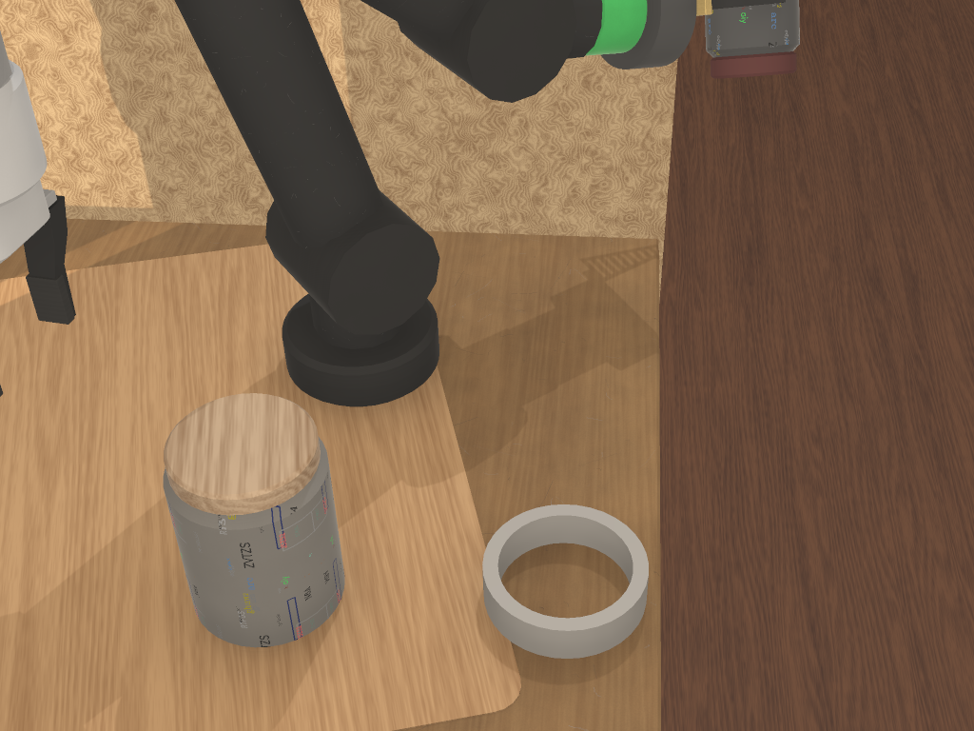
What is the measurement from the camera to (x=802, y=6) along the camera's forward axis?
2859 mm

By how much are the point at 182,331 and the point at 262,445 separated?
29.5 cm

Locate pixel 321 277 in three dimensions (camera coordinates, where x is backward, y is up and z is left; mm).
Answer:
(-823, 54, 102)

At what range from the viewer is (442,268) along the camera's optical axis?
1.010 m

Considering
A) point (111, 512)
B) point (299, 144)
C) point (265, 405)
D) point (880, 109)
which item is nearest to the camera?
point (265, 405)

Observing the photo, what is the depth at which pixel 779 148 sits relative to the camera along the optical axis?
241.8 centimetres

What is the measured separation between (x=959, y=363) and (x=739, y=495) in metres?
0.443

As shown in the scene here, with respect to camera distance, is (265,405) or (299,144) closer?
(265,405)

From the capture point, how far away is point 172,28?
3.592 feet

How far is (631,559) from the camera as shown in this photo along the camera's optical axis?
0.756 metres

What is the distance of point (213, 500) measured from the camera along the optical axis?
664 millimetres

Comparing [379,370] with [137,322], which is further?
[137,322]

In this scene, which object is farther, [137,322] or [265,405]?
[137,322]

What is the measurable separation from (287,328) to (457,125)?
12.18 inches

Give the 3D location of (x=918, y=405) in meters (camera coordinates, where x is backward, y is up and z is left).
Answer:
(-1.885, -0.056, -0.610)

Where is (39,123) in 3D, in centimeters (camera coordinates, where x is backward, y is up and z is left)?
(-116.7, 21.2, 39.2)

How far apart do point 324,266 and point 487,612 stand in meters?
0.233

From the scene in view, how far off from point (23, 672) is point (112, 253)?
1.308 ft

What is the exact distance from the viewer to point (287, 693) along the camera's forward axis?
716 mm

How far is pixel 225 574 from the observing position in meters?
0.695

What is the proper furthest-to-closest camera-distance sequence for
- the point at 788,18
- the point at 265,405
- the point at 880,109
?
the point at 880,109 → the point at 788,18 → the point at 265,405

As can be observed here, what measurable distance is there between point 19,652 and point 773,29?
0.632 m

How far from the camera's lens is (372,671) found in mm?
726
